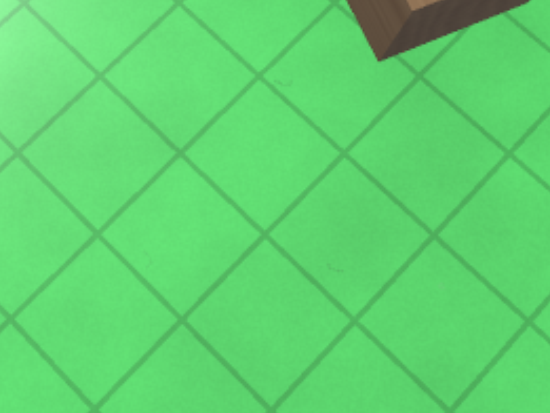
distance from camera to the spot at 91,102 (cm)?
The spot at 91,102 sits about 21.4 centimetres away.
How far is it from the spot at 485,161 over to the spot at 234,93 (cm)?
My estimate is 5.7 centimetres.
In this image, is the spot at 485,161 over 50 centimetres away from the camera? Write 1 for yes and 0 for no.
0
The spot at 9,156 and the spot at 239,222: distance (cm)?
5.3 centimetres or so.
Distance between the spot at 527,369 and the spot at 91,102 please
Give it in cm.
Best guess: 10.9 centimetres.
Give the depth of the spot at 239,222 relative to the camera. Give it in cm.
The spot at 239,222 sits about 21.3 centimetres away.
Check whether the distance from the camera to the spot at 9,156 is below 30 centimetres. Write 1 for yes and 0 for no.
1
